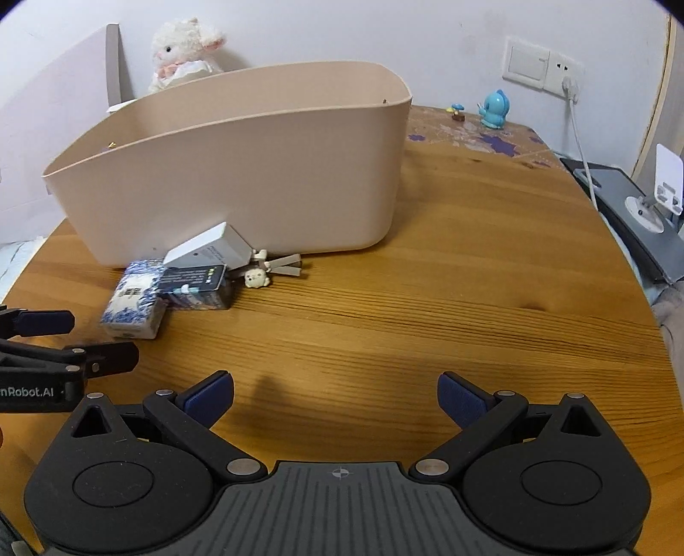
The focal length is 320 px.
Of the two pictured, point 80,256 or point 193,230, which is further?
point 80,256

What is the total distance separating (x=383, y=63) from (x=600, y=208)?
461 millimetres

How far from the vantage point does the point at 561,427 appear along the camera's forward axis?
0.213 ft

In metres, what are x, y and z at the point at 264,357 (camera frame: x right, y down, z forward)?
(-0.047, 0.035, 0.191)

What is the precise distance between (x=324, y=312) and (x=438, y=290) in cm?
8.2

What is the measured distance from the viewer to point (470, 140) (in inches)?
15.94

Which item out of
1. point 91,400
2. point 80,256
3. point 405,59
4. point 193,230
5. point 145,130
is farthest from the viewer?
point 405,59

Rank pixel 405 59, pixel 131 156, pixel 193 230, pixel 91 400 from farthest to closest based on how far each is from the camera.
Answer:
pixel 405 59 > pixel 193 230 > pixel 131 156 > pixel 91 400

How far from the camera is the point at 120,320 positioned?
18.4 centimetres

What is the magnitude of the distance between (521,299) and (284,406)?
18.3 centimetres

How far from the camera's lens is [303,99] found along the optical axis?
30.1cm

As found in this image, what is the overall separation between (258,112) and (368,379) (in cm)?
30.9

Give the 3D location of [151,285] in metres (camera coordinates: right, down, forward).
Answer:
(-0.138, -0.010, 0.203)

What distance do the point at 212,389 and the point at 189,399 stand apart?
0.02 metres

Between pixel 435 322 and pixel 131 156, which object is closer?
pixel 131 156

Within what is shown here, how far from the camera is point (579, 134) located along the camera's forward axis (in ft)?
1.52

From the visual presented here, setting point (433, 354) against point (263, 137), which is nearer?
point (263, 137)

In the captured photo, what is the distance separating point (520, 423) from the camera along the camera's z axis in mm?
78

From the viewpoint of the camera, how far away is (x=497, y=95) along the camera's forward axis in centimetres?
40.6

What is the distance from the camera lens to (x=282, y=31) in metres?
0.42

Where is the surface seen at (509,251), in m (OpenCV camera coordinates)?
(0.145, -0.042, 0.247)

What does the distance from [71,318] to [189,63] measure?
46.3cm

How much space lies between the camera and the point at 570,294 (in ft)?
0.71
